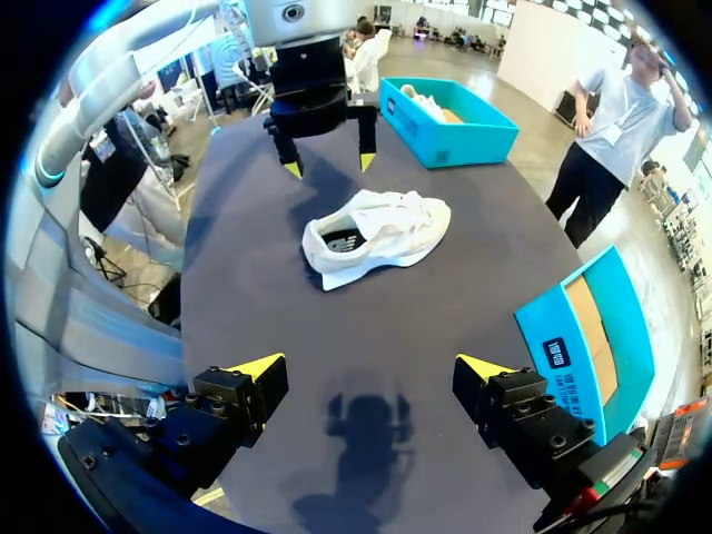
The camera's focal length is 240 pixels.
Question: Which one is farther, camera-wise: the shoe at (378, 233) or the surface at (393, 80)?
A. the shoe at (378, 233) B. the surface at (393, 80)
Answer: B. the surface at (393, 80)

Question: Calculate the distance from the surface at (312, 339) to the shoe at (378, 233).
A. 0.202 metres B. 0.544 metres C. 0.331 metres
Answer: A. 0.202 metres

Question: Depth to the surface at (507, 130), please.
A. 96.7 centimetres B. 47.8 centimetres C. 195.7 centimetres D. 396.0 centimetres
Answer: B. 47.8 centimetres

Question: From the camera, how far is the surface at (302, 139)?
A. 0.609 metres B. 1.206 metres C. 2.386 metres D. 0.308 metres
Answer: A. 0.609 metres

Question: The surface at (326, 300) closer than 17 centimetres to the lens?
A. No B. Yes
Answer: A. No

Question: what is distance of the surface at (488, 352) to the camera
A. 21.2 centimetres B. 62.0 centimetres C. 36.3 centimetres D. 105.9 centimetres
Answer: C. 36.3 centimetres

